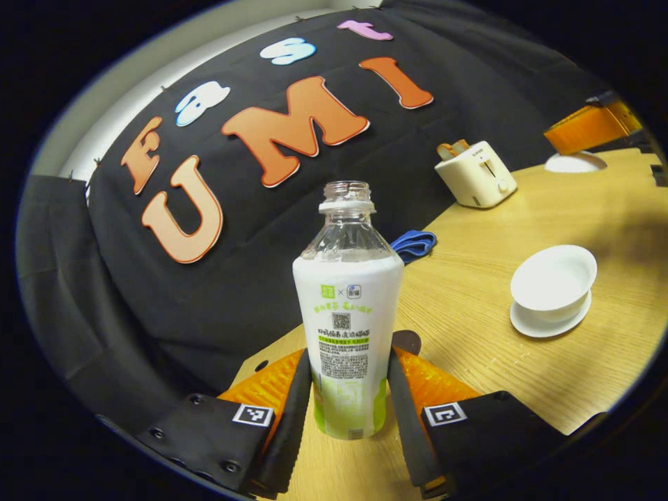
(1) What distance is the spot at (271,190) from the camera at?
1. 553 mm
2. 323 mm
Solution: 1.
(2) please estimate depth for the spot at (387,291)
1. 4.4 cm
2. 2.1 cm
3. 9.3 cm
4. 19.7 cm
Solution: 3.
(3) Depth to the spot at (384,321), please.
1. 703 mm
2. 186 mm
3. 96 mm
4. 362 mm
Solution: 3.
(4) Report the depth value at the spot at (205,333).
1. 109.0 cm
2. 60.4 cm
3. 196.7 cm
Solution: 2.
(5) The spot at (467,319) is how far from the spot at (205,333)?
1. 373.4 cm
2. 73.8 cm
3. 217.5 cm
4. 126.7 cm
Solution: 2.
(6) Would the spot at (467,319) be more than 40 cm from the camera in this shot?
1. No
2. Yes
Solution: 1.
